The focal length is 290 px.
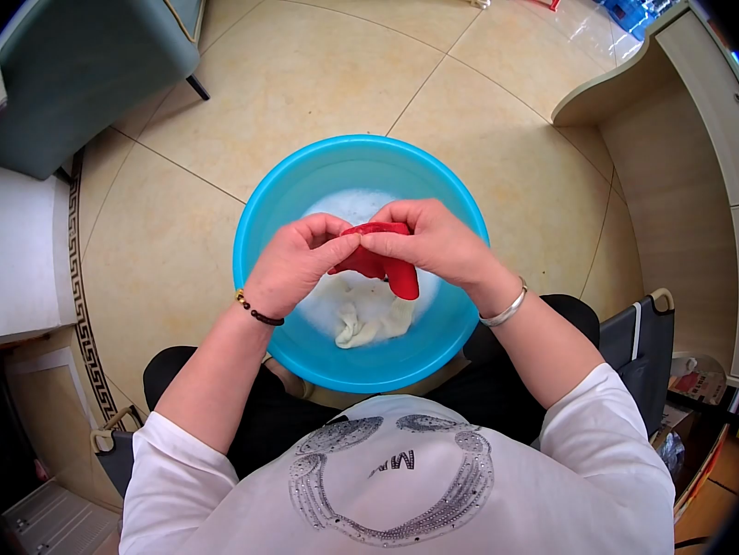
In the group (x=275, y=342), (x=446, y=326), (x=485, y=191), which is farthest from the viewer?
(x=485, y=191)

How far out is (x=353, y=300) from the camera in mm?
492

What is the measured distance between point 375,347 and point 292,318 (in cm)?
14.7

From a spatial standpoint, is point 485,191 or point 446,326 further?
point 485,191

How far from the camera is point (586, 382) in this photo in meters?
0.21

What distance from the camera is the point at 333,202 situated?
19.35 inches

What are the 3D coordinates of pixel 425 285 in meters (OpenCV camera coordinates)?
(0.099, 0.014, 0.501)

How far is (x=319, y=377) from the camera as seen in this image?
1.189 feet

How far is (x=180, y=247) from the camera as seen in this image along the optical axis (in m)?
0.69

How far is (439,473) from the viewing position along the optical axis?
6.98 inches

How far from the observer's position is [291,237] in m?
0.25

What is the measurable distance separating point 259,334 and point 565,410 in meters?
0.32

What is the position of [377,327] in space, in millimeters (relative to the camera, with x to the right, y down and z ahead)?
(13, 85, 485)

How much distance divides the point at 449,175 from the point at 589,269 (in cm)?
76.6

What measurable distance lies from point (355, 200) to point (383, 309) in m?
0.20

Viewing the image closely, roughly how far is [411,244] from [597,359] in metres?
0.24

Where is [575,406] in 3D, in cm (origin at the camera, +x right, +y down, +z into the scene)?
(20.8, 12.9, 20.9)

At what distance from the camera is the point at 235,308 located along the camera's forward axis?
0.755ft

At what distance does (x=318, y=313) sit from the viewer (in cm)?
48.9

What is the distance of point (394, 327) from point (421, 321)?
4.8 centimetres

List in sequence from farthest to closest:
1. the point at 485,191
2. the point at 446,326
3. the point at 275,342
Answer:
1. the point at 485,191
2. the point at 446,326
3. the point at 275,342

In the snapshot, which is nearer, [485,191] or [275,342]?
[275,342]
